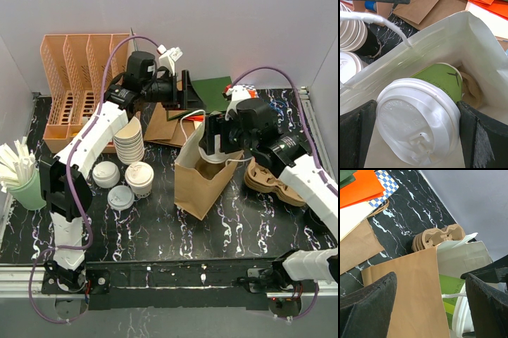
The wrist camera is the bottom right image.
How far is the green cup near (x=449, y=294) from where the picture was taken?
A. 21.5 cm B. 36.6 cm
A
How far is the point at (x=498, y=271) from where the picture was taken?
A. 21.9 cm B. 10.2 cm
A
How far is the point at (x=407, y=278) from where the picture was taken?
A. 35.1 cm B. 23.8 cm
B
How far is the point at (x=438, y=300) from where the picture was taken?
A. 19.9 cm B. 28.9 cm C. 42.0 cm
A
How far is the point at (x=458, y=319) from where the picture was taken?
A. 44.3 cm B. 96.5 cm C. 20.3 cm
C
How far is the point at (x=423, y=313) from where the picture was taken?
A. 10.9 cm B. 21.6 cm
B
